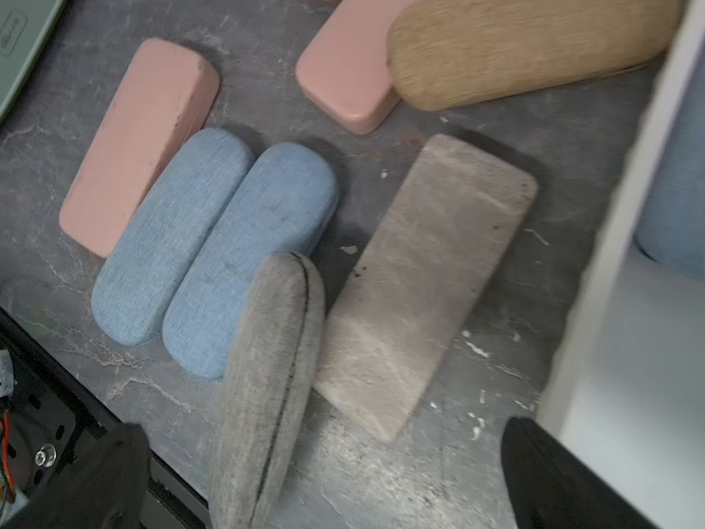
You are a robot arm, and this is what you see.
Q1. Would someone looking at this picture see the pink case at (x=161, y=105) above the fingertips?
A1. yes

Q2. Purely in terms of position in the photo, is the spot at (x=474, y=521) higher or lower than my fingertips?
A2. lower

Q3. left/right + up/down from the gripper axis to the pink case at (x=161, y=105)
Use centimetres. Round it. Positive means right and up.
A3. (-13, 3)

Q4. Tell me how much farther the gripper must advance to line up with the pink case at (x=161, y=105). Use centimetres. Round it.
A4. 23

